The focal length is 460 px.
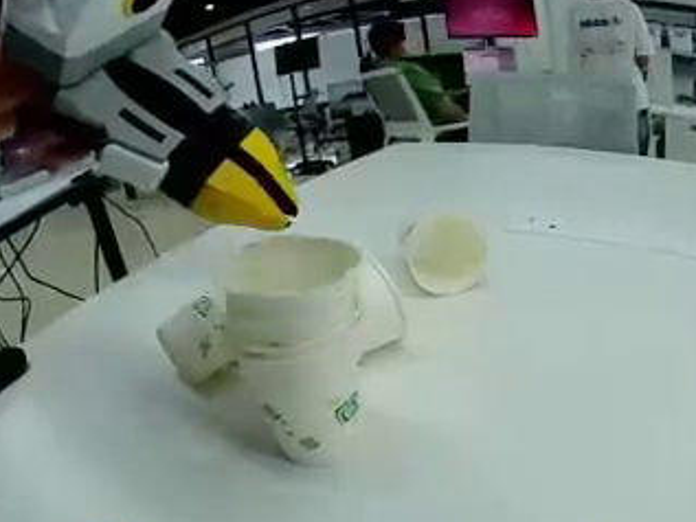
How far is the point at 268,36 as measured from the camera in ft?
17.071

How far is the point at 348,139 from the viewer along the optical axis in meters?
4.463

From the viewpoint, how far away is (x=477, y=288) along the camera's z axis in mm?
425

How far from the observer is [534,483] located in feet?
0.697

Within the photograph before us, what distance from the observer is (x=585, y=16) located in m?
1.873

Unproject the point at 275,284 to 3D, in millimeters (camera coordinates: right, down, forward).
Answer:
(-38, 12, 242)

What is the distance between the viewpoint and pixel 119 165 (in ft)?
0.638

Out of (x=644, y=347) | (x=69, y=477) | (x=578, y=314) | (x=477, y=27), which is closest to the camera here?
(x=69, y=477)

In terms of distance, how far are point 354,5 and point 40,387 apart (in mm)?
5590

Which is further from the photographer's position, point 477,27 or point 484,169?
point 477,27

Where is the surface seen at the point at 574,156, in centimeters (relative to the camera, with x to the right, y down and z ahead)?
(50.7, -24.8, 94.3)

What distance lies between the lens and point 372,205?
73.4 centimetres

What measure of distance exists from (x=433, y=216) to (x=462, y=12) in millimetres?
2733

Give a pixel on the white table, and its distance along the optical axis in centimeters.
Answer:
(683, 417), 22.8 centimeters

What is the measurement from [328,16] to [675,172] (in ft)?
16.860

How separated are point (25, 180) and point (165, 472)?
695 millimetres

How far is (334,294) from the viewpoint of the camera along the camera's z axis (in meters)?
0.211

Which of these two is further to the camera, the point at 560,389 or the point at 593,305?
the point at 593,305
